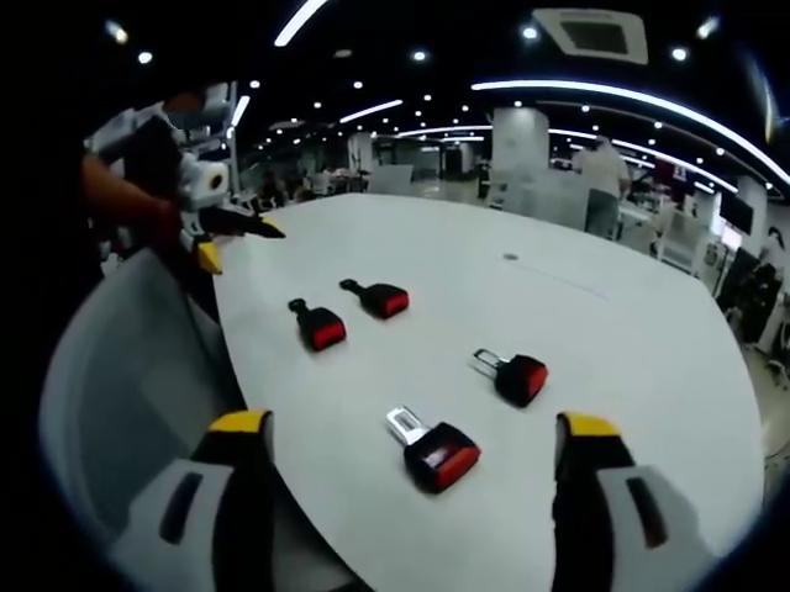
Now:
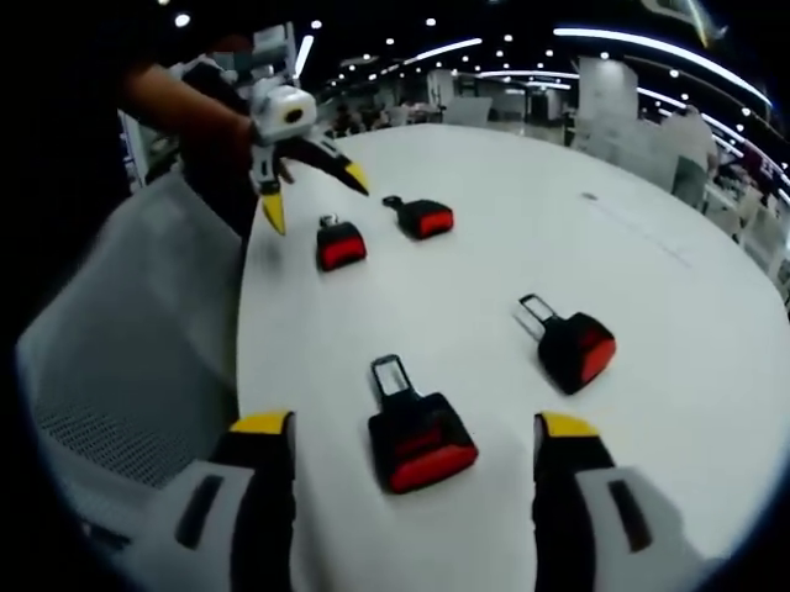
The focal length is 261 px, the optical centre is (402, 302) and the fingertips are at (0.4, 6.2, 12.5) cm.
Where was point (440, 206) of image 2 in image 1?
[396, 289]
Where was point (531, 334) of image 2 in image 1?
[486, 376]
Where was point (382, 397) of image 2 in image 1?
[401, 435]
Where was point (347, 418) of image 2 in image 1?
[379, 456]
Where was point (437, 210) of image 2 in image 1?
[395, 293]
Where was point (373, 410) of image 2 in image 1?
[396, 446]
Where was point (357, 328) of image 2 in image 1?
[357, 393]
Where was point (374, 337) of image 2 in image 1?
[377, 397]
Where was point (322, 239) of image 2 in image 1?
[306, 325]
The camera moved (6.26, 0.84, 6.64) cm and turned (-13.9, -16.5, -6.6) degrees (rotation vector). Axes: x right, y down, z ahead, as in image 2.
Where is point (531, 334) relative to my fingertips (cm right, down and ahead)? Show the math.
In image 1: (486, 376)
Lens distortion: too large to triangulate
Estimated depth ≈ 18.1 cm
Right of the camera ≈ 9.8 cm
Down from the camera ≈ 2.5 cm
Offset = (right, down, depth) − fingertips = (9.8, 2.5, 18.1) − (0.4, 6.2, 12.5) = (9.4, -3.7, 5.6) cm
Between the fingers? no
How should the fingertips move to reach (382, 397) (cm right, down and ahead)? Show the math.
In image 1: (401, 435)
Lens distortion: small
With the camera's turn undone = (401, 435) rotated by (13.9, 16.5, 6.6) degrees = (464, 369)
Shift in x = 464 − 382 = 82 px
Pixels from centre = 464 − 402 = 62 px
Depth = (focal length × move right − pixels from centre × move ahead) / shift = (261 × 6.26 − 62 × 6.64) / 82 = (1633.86 − 411.68) / 82 = 1222.18 / 82 = 14.9 cm
Right of the camera ≈ -1.3 cm
Down from the camera ≈ 5.8 cm
Offset = (right, down, depth) − fingertips = (-1.3, 5.8, 14.9) − (0.4, 6.2, 12.5) = (-1.7, -0.4, 2.4) cm
Between the fingers? no
